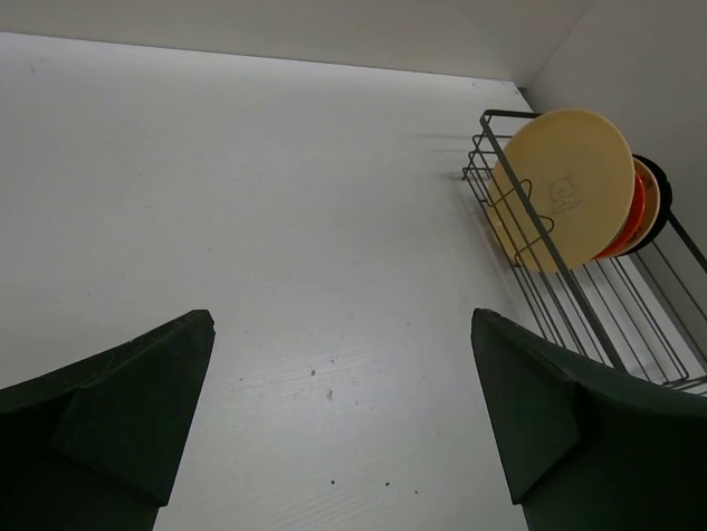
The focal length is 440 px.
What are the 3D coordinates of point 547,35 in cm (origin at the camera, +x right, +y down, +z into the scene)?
(35.5, -41.9, 79.3)

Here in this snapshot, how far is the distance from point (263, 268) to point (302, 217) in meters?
0.090

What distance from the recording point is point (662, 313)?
65.8 cm

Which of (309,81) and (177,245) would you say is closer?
(177,245)

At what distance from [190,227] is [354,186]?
22.0 centimetres

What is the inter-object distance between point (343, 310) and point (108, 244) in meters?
0.248

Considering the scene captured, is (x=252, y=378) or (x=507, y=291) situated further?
(x=507, y=291)

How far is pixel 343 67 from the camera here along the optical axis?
28.19 inches

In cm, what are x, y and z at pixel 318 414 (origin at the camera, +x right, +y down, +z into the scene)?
(-3.3, 14.2, 41.5)

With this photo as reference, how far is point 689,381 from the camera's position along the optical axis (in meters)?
0.579

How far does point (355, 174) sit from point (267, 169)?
4.71 inches

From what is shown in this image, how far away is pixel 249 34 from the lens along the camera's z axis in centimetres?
62.6

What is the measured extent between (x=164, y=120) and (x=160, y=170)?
8.2 centimetres

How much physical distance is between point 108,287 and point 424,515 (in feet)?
1.197

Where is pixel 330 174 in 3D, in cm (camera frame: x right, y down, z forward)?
(-3.1, -11.9, 58.0)

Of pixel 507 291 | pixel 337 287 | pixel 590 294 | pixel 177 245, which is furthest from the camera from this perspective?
pixel 590 294

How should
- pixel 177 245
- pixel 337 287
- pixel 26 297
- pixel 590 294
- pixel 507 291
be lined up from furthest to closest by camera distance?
pixel 590 294 → pixel 507 291 → pixel 337 287 → pixel 177 245 → pixel 26 297

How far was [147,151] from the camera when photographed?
507mm

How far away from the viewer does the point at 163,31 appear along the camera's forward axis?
0.587m

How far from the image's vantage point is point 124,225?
0.451 m

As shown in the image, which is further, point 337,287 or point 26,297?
point 337,287

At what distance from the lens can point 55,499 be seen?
2.94 inches

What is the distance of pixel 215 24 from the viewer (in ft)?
1.964
